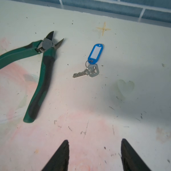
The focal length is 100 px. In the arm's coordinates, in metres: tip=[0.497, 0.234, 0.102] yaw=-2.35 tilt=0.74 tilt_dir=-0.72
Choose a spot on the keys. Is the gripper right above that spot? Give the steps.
Keys: pixel (93, 69)
Going straight down, the gripper lands at: (95, 132)
Gap right in the image ≈ -0.004 m
Gap up in the image ≈ 0.115 m
Image right, in the arm's axes = (cos(yaw), sin(yaw)) = (cos(-2.35), sin(-2.35)) = (-0.703, -0.711)
Image up, in the arm's axes = (-sin(yaw), cos(yaw)) = (0.711, -0.703)
Move = gap right · image right + gap up · image up = -0.004 · (-0.703, -0.711) + 0.115 · (0.711, -0.703) = (0.085, -0.078) m
New position = tip + move = (0.497, 0.234) + (0.085, -0.078) = (0.582, 0.156) m
Distance to move = √(0.085² + (-0.078)²) = 0.115 m
Lined up (within 0.02 m)? 0.115 ≥ 0.02, so no
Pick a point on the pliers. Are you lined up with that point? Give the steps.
Pliers: pixel (43, 74)
Going straight down, the gripper lands at: (95, 132)
Gap right in the image ≈ -0.097 m
Gap up in the image ≈ 0.098 m
Image right, in the arm's axes = (cos(yaw), sin(yaw)) = (cos(-2.35), sin(-2.35)) = (-0.703, -0.711)
Image up, in the arm's axes = (-sin(yaw), cos(yaw)) = (0.711, -0.703)
Move = gap right · image right + gap up · image up = -0.097 · (-0.703, -0.711) + 0.098 · (0.711, -0.703) = (0.138, 0.000) m
New position = tip + move = (0.497, 0.234) + (0.138, 0.000) = (0.635, 0.234) m
Distance to move = √(0.138² + 0.000²) = 0.138 m
Lined up (within 0.02 m)? 0.138 ≥ 0.02, so no
